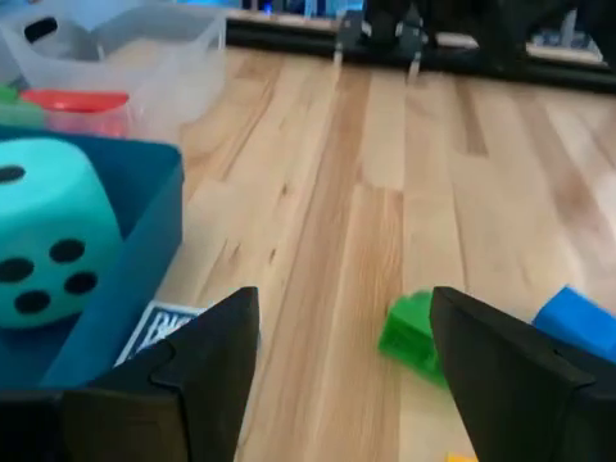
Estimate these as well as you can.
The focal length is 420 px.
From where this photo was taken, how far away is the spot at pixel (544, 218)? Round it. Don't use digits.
Thirty-five centimetres
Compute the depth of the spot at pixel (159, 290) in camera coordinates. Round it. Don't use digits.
Twenty-seven centimetres
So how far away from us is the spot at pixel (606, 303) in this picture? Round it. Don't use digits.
Twenty-nine centimetres
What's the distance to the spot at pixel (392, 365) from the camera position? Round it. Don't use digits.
Twenty-four centimetres
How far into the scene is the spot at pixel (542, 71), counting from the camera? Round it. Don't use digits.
Fifty-six centimetres
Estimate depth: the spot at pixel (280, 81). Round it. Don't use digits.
Fifty-three centimetres
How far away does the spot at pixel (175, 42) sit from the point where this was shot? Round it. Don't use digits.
Fifty-six centimetres
